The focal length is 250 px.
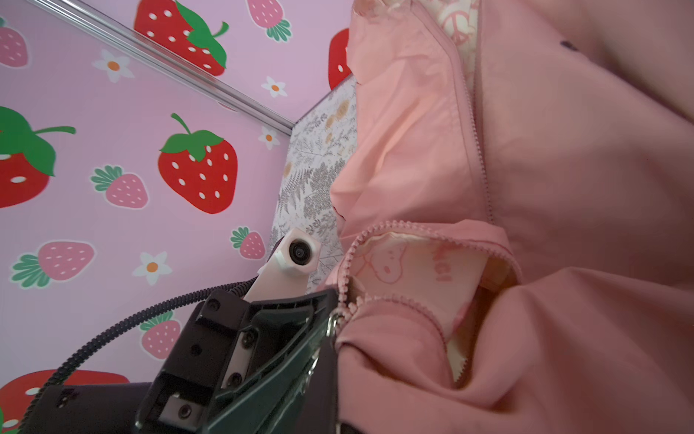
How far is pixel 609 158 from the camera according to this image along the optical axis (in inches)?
5.26

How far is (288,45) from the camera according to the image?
0.50 m

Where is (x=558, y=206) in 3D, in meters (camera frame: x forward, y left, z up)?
(0.166, -0.136, 0.007)

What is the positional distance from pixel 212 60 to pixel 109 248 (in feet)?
1.41

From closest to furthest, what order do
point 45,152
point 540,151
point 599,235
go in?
point 599,235 → point 540,151 → point 45,152

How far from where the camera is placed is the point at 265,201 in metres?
0.68

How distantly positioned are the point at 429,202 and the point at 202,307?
0.18 metres

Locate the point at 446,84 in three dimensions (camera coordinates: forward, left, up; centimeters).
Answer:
(23.8, -9.4, 11.8)

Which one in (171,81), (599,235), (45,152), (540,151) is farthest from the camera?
(171,81)

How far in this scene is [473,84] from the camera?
0.23m

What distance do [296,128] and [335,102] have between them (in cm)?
18.4

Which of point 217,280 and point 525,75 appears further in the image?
point 217,280

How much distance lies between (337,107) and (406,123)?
0.28 metres

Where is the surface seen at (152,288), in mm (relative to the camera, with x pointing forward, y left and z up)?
(508, 403, -139)

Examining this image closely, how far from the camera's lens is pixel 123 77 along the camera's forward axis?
1.683 feet

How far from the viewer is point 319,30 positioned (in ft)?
1.52

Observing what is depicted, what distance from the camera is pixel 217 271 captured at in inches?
23.17

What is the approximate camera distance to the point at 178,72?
562mm

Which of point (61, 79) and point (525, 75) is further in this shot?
point (61, 79)

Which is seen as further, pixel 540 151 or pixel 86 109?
pixel 86 109

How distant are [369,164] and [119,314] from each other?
0.55 metres

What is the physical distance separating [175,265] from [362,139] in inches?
19.21

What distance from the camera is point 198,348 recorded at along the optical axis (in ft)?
0.40
